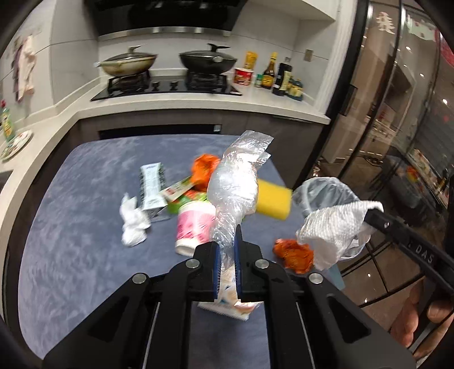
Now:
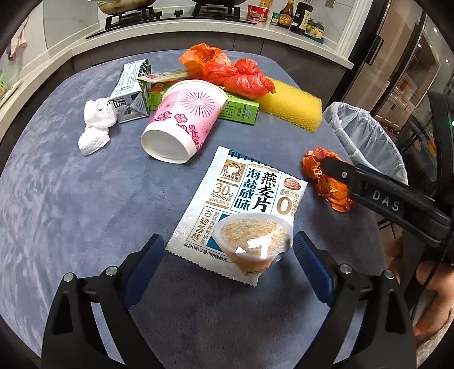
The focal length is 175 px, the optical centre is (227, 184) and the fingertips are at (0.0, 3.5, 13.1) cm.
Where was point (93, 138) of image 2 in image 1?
[134, 236]
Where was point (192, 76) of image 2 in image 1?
[197, 186]
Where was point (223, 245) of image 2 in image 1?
[228, 301]
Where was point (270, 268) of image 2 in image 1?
[254, 310]
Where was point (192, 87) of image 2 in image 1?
[202, 209]
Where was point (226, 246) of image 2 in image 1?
[230, 302]
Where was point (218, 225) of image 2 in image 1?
[225, 291]
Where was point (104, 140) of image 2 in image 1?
[142, 238]
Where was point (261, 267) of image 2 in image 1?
[249, 310]
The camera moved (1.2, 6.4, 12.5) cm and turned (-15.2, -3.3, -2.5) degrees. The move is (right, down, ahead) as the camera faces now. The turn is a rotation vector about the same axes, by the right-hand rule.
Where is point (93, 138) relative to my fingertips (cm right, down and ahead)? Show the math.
Match in image 1: (134, 236)
Lens distortion: too large to triangulate
Estimated depth ≈ 15.5 cm
Right of the camera ≈ -15.7 cm
Down from the camera ≈ -5.4 cm
Offset = (right, down, depth) − fingertips = (-15.7, -5.4, 15.5) − (0.0, 3.5, 13.1) = (-15.7, -8.9, 2.4) cm
Would closing now pinch that exact spot? no
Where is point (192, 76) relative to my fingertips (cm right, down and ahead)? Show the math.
Match in image 1: (197, 186)
Lens distortion: too large to triangulate
Estimated depth ≈ 21.5 cm
Right of the camera ≈ -5.1 cm
Down from the camera ≈ -15.6 cm
Offset = (right, down, depth) − fingertips = (-5.1, -15.6, 21.5) − (0.0, 3.5, 13.1) = (-5.1, -19.1, 8.4) cm
Would closing now pinch that exact spot? no
